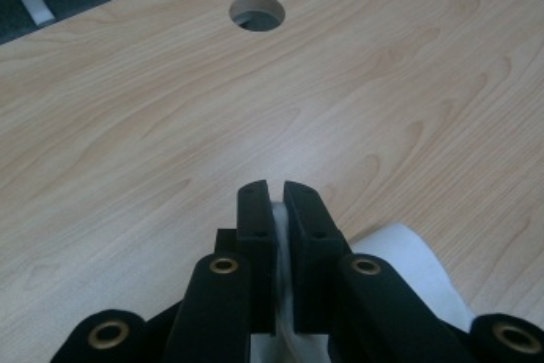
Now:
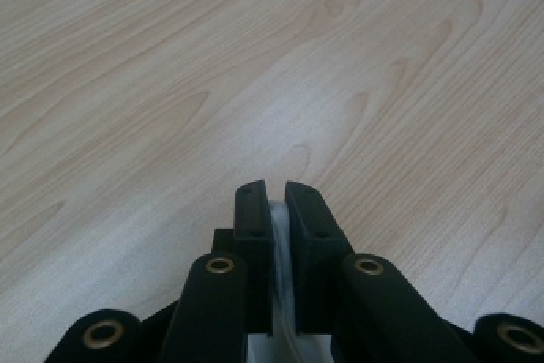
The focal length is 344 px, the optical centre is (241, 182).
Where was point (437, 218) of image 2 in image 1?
[477, 220]
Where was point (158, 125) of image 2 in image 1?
[262, 130]
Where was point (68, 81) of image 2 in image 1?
[190, 89]
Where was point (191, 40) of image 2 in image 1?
[285, 68]
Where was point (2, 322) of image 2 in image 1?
[147, 263]
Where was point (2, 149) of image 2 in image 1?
[140, 135]
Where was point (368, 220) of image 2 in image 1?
[424, 216]
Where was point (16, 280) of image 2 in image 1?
[156, 233]
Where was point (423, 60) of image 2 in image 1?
[465, 102]
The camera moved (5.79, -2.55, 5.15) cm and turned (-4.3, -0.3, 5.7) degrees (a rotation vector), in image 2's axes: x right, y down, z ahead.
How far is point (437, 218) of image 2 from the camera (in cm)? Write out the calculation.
Match in image 1: (477, 220)
Lens distortion: small
Without the rotation = (477, 220) rotated by (4.3, 0.3, -5.7) degrees = (480, 170)
Shift in y = 170 - 218 = -48 px
Pixels from centre = 170 - 182 = -12 px
Depth = (focal length * move down - pixels from centre * move ahead) / shift = (344 * (-2.55) - (-12) * 5.15) / (-48) = (-877.2 - (-61.8)) / (-48) = -815.4 / (-48) = 17.0 cm
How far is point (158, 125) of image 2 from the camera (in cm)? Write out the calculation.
Match in image 1: (262, 130)
Lens distortion: small
Without the rotation = (262, 130) rotated by (4.3, 0.3, -5.7) degrees = (257, 101)
Shift in x = 257 - 158 = 99 px
Pixels from centre = 257 - 241 = 16 px
Depth = (focal length * move right - pixels from centre * move ahead) / shift = (344 * 5.79 - 16 * 5.15) / 99 = (1991.76 - 82.4) / 99 = 1909.36 / 99 = 19.3 cm
